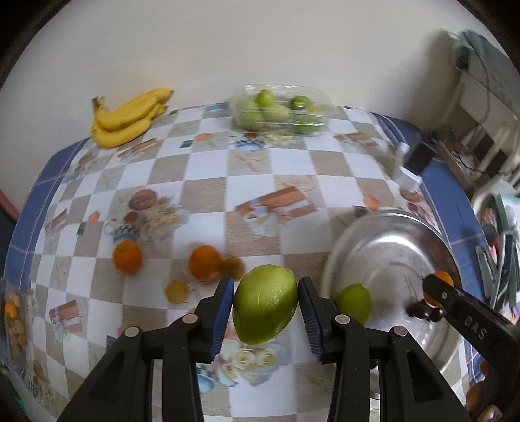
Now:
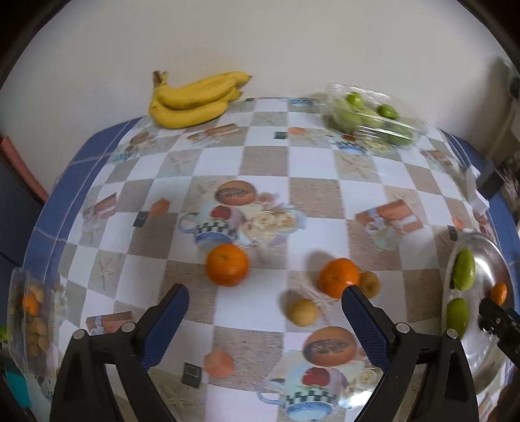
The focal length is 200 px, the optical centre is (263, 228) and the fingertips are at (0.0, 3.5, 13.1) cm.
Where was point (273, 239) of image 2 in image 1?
[163, 235]
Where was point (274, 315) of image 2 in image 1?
[160, 295]
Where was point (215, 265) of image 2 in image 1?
[116, 256]
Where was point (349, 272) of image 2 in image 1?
[206, 258]
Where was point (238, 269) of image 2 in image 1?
[130, 259]
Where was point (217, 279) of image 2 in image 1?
[122, 268]
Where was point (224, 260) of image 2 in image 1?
[120, 253]
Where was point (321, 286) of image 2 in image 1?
[192, 270]
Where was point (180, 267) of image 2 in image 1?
[104, 262]
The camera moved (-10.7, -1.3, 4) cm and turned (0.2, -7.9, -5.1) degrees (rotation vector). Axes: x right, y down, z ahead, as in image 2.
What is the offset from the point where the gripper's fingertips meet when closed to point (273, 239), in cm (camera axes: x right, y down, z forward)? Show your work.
Same point in image 1: (163, 235)
Lens distortion: too large to triangulate
Depth ≈ 21.1 cm
Right of the camera = (x - centre x) · depth / focal length = (273 - 263) · 21.1 / 200 = 1.1 cm
Down from the camera = (y - centre y) · depth / focal length = (239 - 228) · 21.1 / 200 = 1.2 cm
From the fingertips = (right, down, depth) - fingertips = (1.1, 1.2, 21.1) - (0.0, 3.5, 13.1) = (1.1, -2.3, 8.0) cm
Between the fingers? no
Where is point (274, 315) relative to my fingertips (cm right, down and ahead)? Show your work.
Same point in image 1: (160, 295)
Lens distortion: too large to triangulate
Depth ≈ 17.4 cm
Right of the camera ≈ 1.1 cm
Down from the camera ≈ 8.1 cm
From the fingertips = (right, down, depth) - fingertips = (1.1, 8.1, 17.4) - (0.0, 3.5, 13.1) = (1.1, 4.6, 4.3) cm
Between the fingers? no
